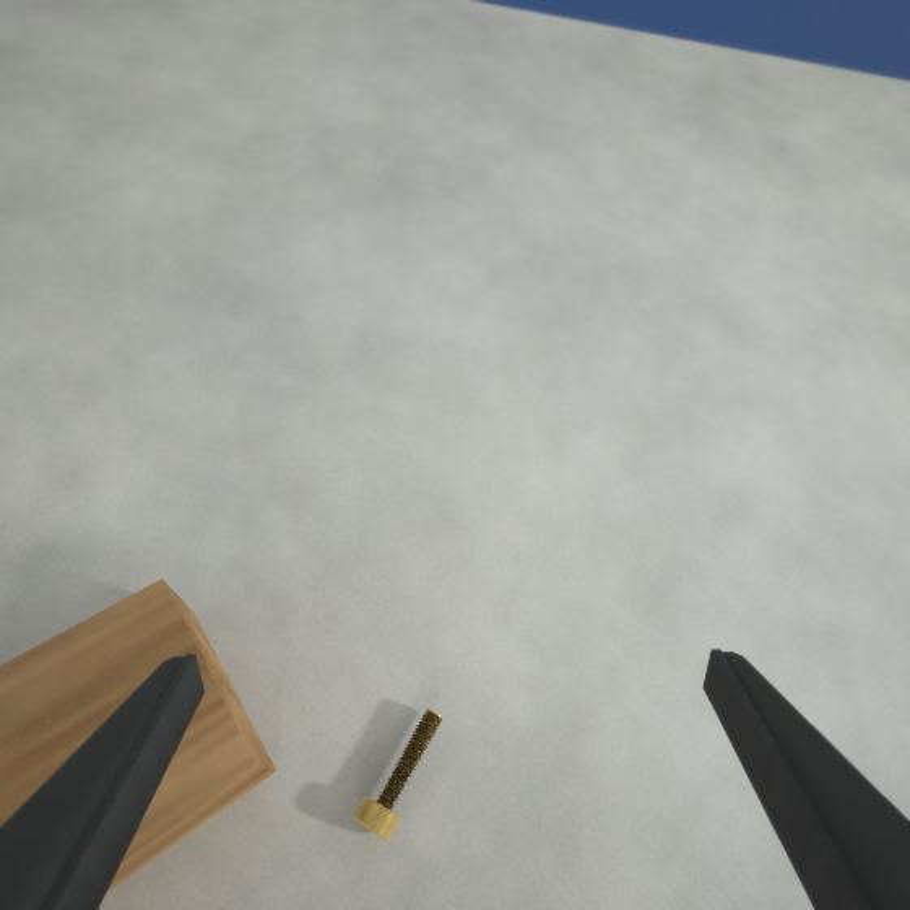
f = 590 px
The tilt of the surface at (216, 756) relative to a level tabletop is 0°.
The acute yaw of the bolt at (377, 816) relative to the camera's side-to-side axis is 60°.
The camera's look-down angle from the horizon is 60°.
